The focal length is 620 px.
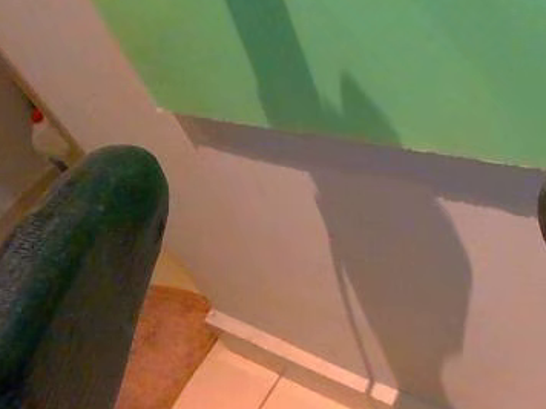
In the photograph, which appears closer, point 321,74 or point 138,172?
point 138,172

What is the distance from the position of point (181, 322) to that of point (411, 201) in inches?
29.21

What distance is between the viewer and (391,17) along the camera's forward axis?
0.307m

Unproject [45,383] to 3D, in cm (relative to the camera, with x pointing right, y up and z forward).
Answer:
(-2.2, -1.8, 6.5)

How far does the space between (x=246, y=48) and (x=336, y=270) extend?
0.997ft

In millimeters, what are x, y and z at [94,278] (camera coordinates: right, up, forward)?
(-20, -8, 74)

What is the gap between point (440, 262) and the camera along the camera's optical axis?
1.647 feet

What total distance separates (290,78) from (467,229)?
16.6 centimetres

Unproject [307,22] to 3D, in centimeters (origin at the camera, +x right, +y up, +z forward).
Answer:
(2.0, 10.5, 35.0)

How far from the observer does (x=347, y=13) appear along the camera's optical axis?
12.78 inches

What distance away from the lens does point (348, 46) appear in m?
0.345

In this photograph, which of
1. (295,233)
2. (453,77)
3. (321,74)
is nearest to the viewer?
(453,77)

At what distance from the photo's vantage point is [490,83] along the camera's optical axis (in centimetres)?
29.9

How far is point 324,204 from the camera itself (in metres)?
0.548

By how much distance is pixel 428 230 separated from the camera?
18.70 inches

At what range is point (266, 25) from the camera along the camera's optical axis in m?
0.377

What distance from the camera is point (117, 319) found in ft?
0.275

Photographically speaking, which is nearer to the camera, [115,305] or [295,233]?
[115,305]

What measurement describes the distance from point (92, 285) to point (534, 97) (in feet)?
0.876

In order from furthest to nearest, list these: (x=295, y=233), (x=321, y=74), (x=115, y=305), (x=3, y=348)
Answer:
(x=295, y=233), (x=321, y=74), (x=115, y=305), (x=3, y=348)

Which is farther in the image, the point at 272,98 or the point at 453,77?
the point at 272,98

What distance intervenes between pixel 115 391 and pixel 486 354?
559 millimetres
